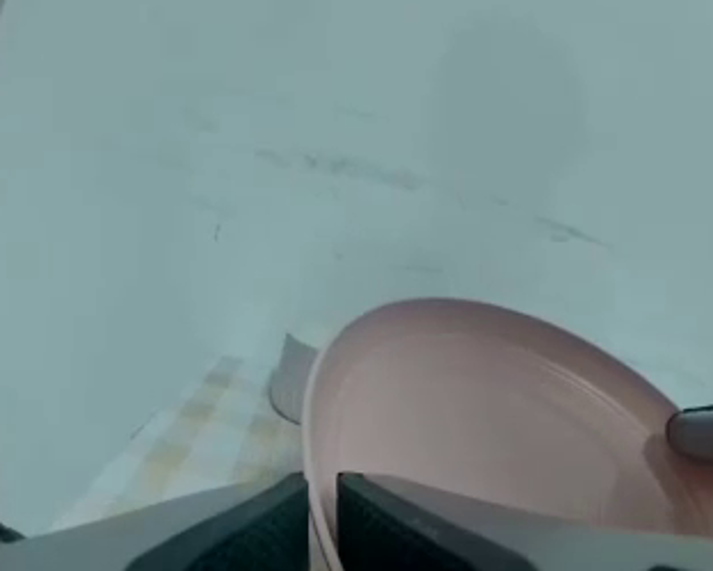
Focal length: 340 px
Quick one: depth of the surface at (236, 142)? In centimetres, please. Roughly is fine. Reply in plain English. The depth of the surface at (236, 142) is 41 centimetres.
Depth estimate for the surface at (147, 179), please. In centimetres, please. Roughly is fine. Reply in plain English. Relative to the camera, the surface at (147, 179) sits at a depth of 41 centimetres.
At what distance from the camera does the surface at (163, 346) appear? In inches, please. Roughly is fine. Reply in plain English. Looking through the camera, the surface at (163, 346) is about 18 inches away.
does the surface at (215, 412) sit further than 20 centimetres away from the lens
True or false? True.
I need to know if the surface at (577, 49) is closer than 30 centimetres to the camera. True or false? False.
